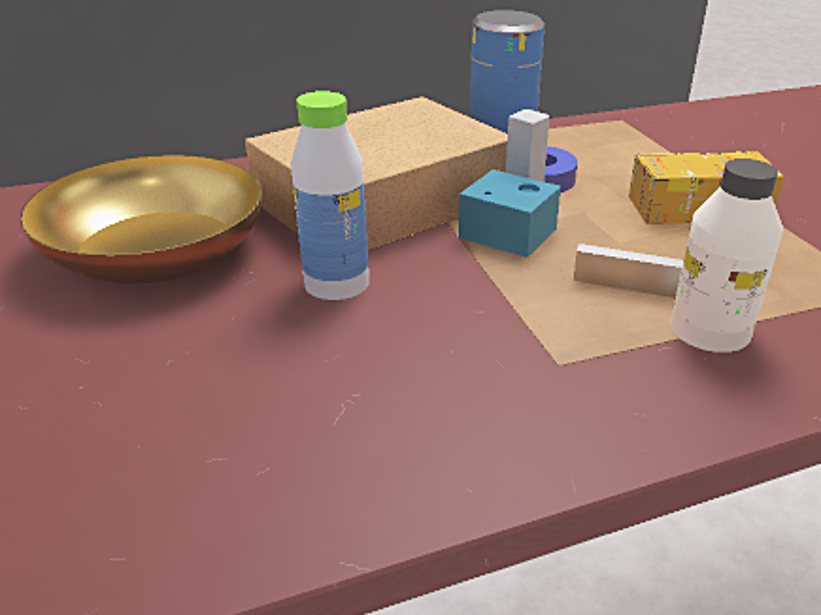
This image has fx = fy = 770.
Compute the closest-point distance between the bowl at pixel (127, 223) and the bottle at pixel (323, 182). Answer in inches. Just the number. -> 1.6
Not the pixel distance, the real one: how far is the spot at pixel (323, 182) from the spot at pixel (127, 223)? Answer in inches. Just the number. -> 8.5
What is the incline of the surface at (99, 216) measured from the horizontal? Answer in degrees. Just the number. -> 39
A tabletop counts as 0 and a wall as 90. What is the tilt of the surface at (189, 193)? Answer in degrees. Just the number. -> 44
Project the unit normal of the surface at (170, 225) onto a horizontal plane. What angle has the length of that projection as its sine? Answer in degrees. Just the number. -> 0
